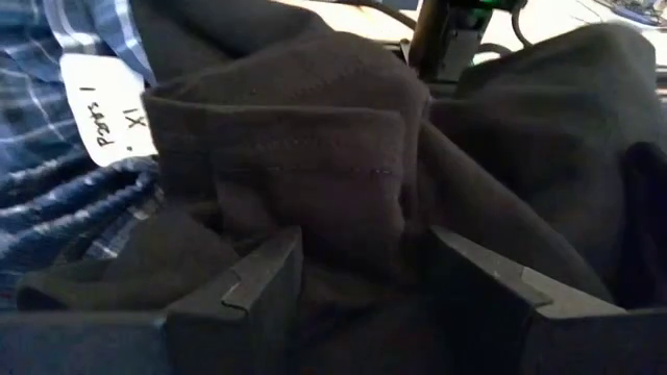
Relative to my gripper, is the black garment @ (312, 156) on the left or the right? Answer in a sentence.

To reach the black garment @ (312, 156), the hand has to go left.

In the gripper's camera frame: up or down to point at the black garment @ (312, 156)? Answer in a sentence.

Judging by the wrist camera, the tool tip reaches alignment with the black garment @ (312, 156) by moving up.

